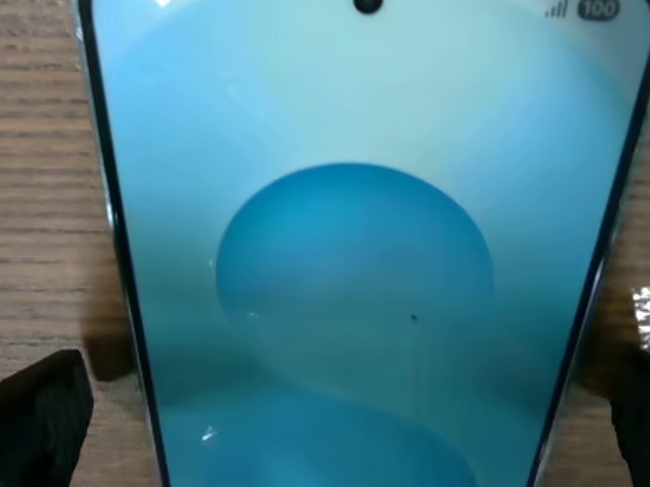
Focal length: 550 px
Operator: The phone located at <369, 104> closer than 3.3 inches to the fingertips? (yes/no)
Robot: Yes
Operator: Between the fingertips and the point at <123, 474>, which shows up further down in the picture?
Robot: The point at <123, 474>
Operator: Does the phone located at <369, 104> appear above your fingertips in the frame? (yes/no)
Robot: Yes
